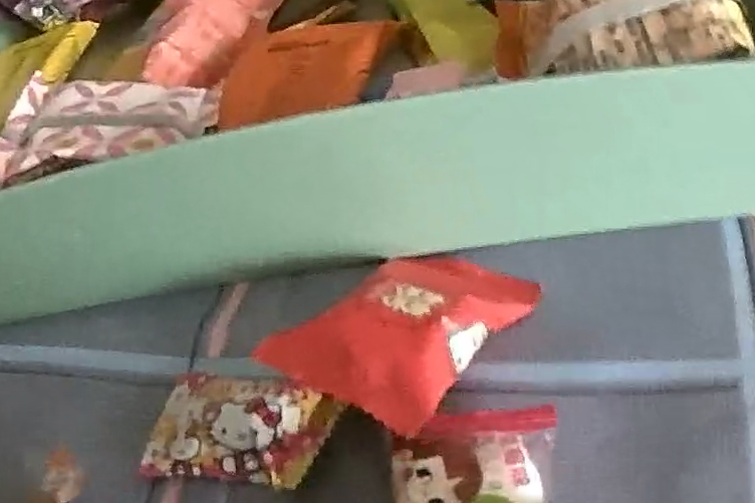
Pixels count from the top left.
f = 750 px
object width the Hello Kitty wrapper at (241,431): 1.1 inches
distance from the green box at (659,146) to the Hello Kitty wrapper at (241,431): 5.4 inches
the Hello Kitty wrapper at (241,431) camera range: 7.4 inches
